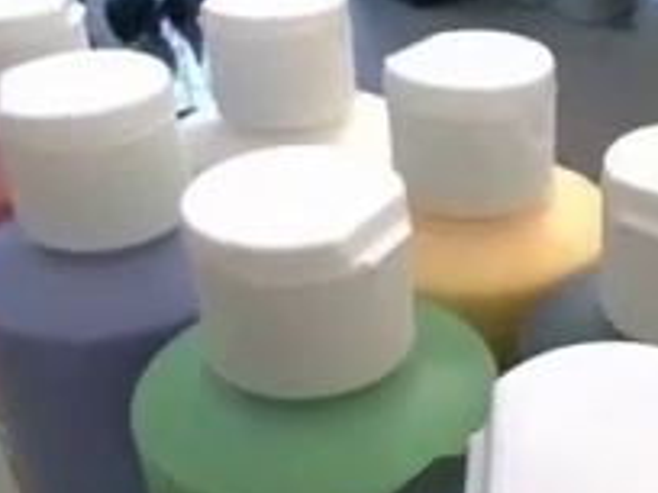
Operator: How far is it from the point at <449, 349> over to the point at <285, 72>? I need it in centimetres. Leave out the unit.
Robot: 7.4
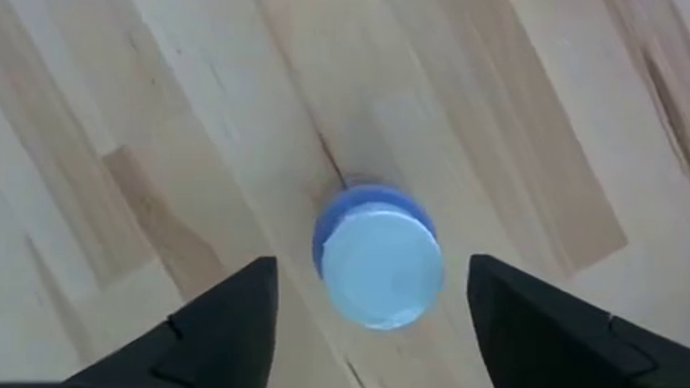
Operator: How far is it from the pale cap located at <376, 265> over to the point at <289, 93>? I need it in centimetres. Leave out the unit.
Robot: 10.0
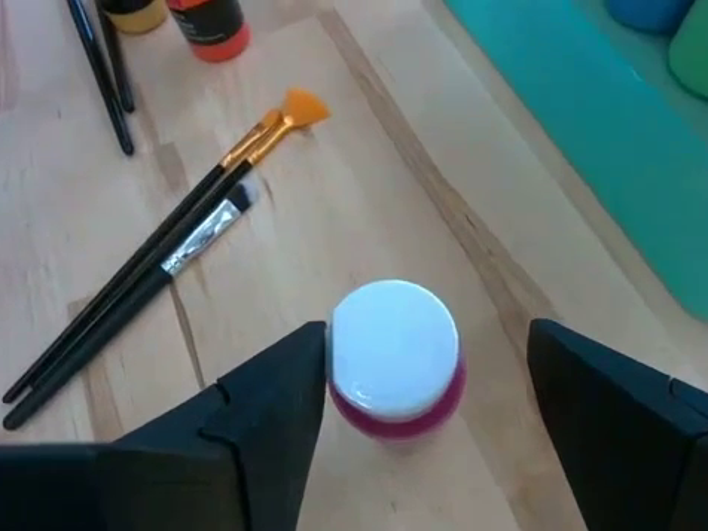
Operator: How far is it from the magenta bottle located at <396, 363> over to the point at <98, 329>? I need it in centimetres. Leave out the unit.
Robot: 16.0
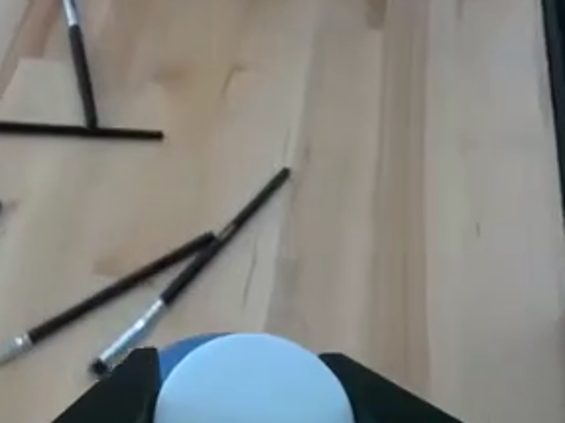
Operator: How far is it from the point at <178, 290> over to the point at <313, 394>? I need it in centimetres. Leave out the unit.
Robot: 24.4
